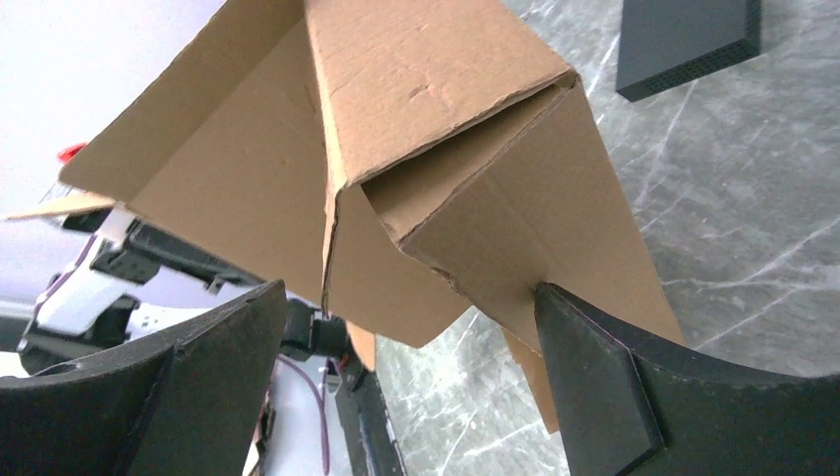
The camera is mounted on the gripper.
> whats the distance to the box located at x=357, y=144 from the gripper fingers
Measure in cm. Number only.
5.8
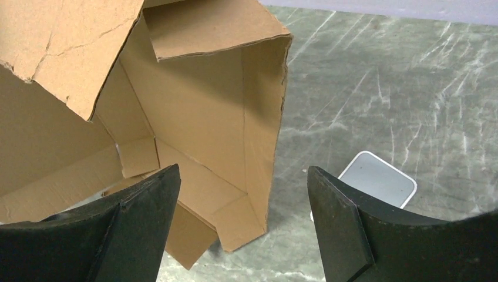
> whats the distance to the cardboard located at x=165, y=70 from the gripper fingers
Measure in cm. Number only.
16.3
